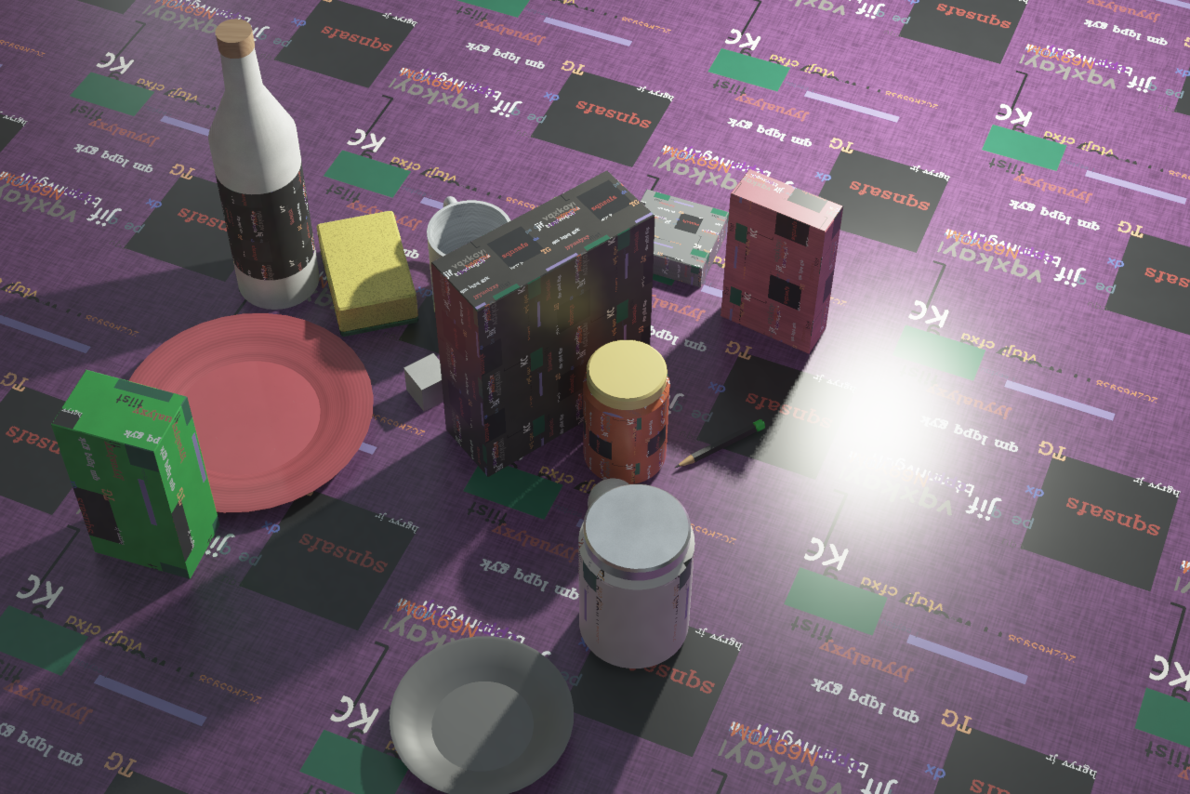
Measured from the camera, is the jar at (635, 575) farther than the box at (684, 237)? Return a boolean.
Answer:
False
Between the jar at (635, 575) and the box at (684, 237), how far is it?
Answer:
About 0.47 m.
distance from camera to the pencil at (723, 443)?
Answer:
About 1.70 m.
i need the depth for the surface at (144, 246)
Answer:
About 1.86 m.
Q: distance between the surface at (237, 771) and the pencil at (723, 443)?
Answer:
About 0.50 m.
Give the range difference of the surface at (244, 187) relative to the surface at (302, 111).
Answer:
About -0.29 m.
